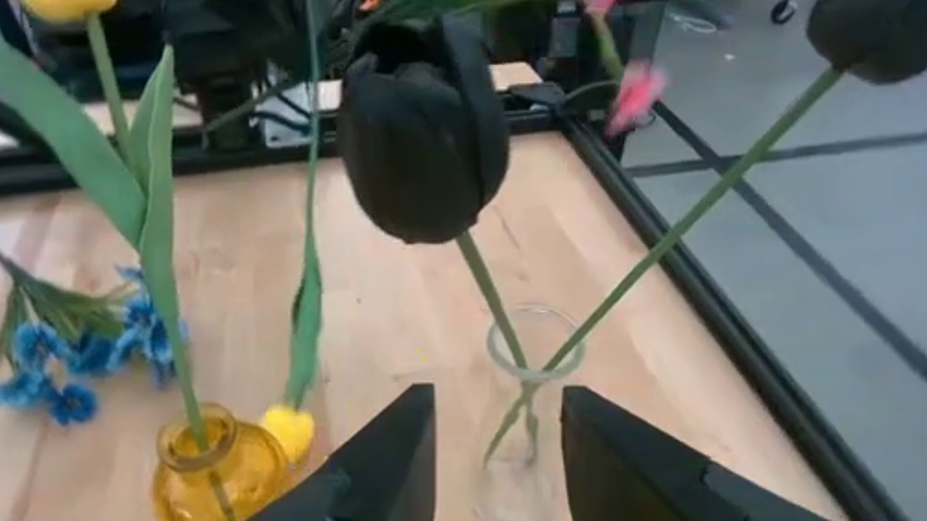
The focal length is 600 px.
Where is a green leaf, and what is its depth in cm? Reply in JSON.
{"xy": [34, 96], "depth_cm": 19.5}
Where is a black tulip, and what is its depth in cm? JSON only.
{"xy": [420, 117], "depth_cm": 19.0}
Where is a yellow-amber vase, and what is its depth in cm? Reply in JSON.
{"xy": [215, 484], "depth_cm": 26.6}
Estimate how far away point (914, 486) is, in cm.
132.3
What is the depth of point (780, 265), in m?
1.841
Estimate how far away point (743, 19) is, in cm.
323.2
